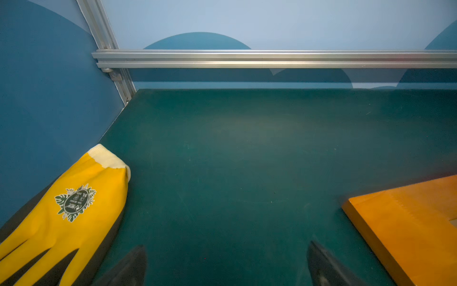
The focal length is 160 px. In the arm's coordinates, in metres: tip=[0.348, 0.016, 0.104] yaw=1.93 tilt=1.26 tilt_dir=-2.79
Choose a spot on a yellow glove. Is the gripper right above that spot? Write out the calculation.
Yellow glove: pixel (74, 205)
Where the gripper would land: (223, 284)
Gap right in the image ~ -0.169 m
Gap up in the image ~ 0.065 m
Image right, in the arm's axes = (cos(yaw), sin(yaw)) = (cos(1.93), sin(1.93)) = (-0.352, 0.936)
Image up, in the arm's axes = (-sin(yaw), cos(yaw)) = (-0.936, -0.352)
Move = gap right * image right + gap up * image up = -0.169 * (-0.352, 0.936) + 0.065 * (-0.936, -0.352) = (-0.001, -0.181) m
New position = tip + move = (0.348, 0.016) + (-0.001, -0.181) = (0.347, -0.165) m
Distance to move = sqrt((-0.001)**2 + (-0.181)**2) = 0.181 m
Lined up (within 0.02 m)? 0.181 >= 0.02, so no
